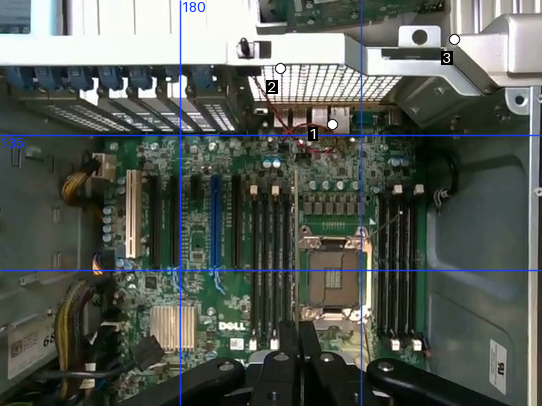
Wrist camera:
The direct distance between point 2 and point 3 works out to 4 inches.
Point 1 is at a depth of 12 inches.
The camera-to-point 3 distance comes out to 7 inches.
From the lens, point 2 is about 9 inches away.
